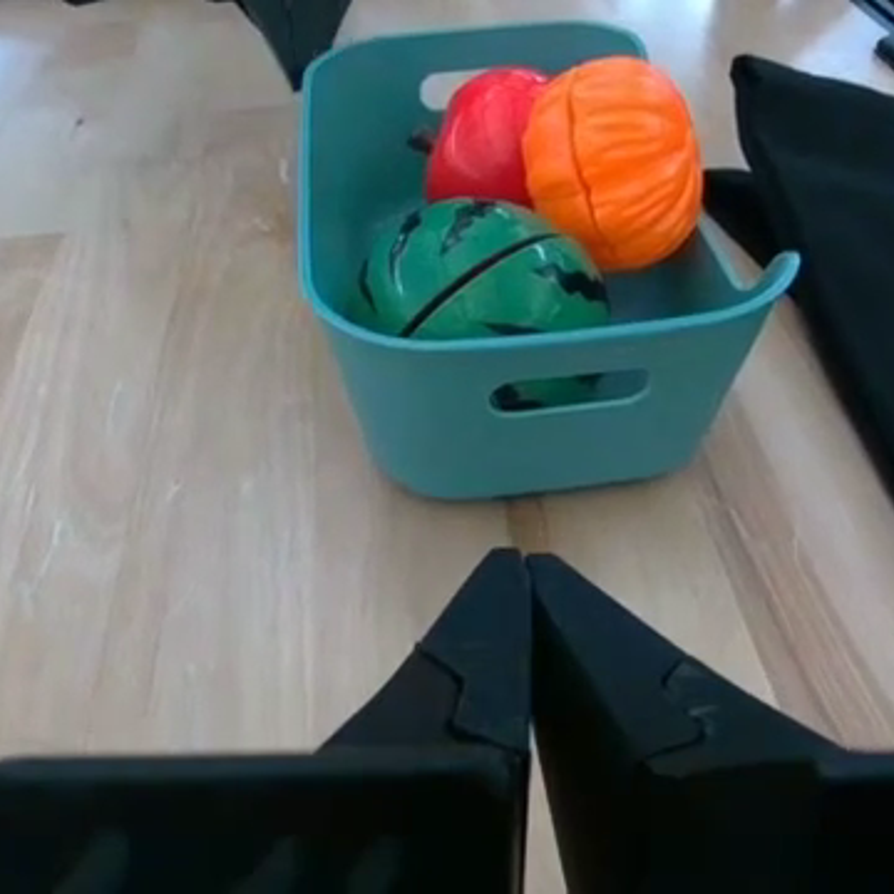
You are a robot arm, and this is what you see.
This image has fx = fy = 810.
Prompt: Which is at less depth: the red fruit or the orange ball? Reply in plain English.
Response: It looks like the orange ball is nearer.

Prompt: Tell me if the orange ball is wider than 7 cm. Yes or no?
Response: no

